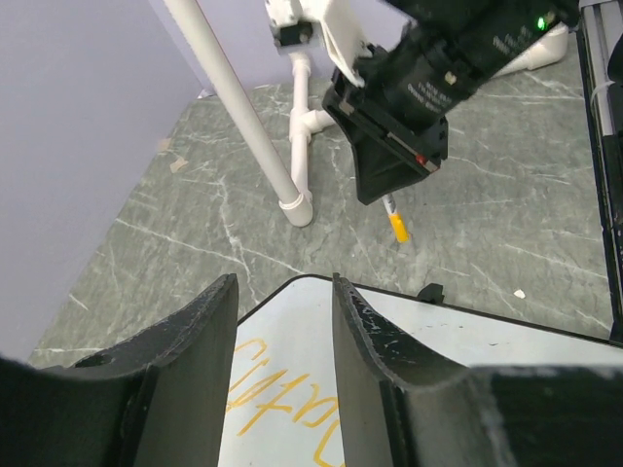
Estimate depth: the surface at (12, 66).
22.8 in

Do you think the surface at (594, 275) or the surface at (443, 239) is closer to the camera?
the surface at (594, 275)

The surface at (270, 49) is how far from the camera?
32.0 in

Compute the depth of the surface at (451, 364) in camera coordinates.
3.0 in

Which of these two is further from the camera: the surface at (133, 228), the surface at (447, 236)?
the surface at (133, 228)

